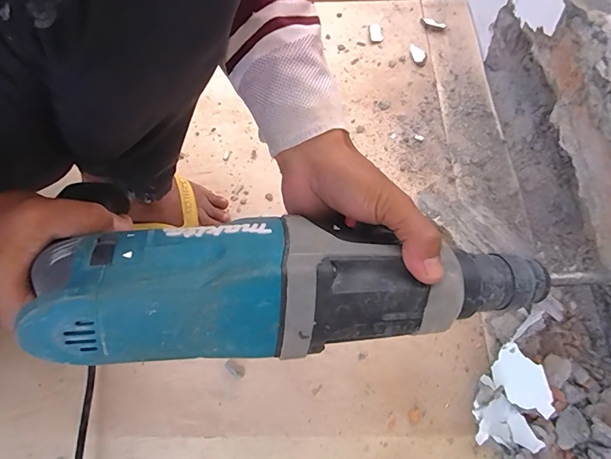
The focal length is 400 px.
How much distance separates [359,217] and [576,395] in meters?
0.335

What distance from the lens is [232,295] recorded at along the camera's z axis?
0.702ft

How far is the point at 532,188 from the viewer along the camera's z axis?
0.535 metres

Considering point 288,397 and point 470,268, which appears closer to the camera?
point 470,268

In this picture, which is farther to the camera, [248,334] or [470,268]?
[470,268]

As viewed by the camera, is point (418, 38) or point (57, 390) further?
point (418, 38)

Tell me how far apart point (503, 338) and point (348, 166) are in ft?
1.020

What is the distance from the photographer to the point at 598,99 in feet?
1.265

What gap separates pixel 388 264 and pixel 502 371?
257mm

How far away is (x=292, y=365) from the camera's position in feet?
1.483

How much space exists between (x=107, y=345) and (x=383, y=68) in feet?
1.934

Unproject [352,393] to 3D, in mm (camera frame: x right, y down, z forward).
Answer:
(51, 178, 436)

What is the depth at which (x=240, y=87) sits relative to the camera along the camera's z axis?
300 millimetres

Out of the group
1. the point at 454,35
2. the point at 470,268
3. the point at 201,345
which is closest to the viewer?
the point at 201,345

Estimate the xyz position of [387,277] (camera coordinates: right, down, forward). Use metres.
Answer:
(0.050, 0.029, 0.243)

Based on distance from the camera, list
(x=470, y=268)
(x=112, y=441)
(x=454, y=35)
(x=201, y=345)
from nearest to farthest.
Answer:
(x=201, y=345) → (x=470, y=268) → (x=112, y=441) → (x=454, y=35)

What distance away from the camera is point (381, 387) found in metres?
0.437

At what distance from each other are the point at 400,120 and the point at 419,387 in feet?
1.224

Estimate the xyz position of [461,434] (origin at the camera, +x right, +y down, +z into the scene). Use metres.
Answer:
(0.161, 0.212, 0.414)

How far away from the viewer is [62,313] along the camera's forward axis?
7.74 inches

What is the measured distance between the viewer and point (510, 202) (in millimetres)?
524

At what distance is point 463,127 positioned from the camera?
59.1 centimetres
